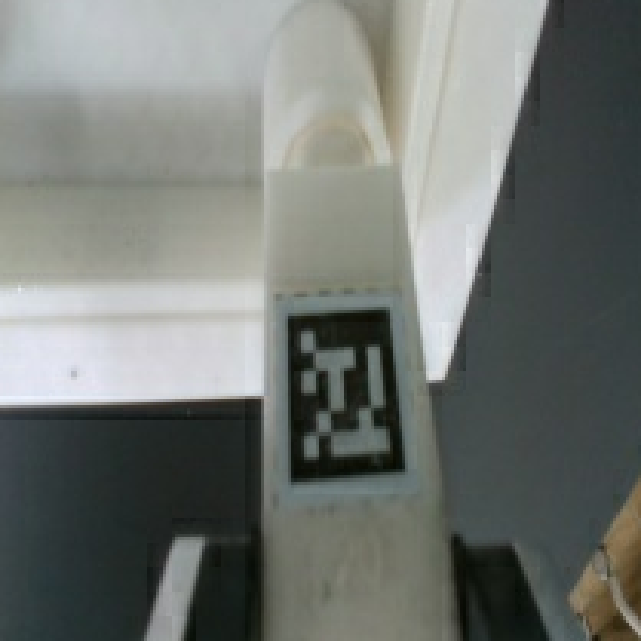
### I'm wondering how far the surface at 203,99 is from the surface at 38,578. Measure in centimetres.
18.7

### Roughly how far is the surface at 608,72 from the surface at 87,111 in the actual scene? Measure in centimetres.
16.2

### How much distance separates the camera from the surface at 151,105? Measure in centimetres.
14.2

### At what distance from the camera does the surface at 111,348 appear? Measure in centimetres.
14.2

